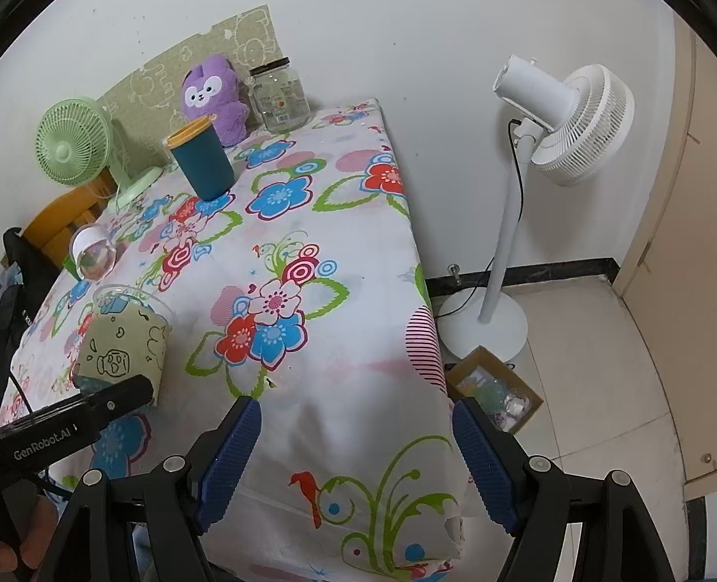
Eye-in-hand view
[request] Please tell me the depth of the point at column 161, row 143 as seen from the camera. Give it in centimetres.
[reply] 60
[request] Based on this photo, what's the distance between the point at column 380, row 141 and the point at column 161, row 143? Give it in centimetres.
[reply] 60
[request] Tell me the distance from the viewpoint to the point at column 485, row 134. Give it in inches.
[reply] 25
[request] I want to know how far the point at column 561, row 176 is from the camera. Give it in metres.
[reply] 0.44
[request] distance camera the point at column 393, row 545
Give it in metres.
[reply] 0.10
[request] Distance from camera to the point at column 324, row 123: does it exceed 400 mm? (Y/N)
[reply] Y
